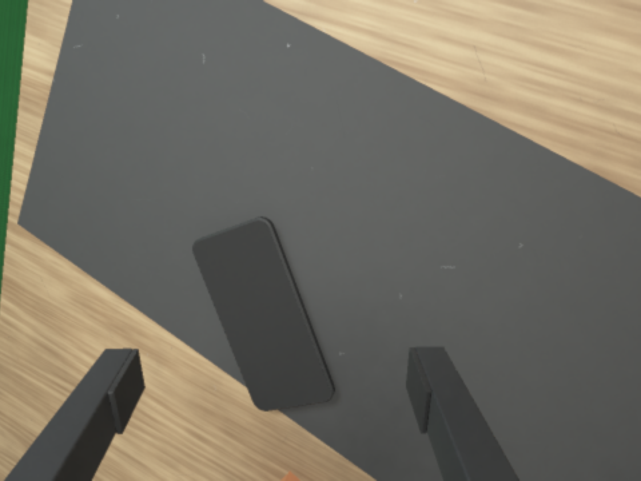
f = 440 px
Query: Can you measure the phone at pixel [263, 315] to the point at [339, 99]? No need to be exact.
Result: 0.18 meters.
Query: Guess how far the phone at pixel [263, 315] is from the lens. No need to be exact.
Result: 0.36 meters.
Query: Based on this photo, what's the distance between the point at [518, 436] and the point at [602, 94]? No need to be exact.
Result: 0.24 meters.
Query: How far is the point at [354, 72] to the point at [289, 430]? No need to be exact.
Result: 0.30 meters.
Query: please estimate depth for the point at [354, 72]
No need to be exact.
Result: 0.30 meters.
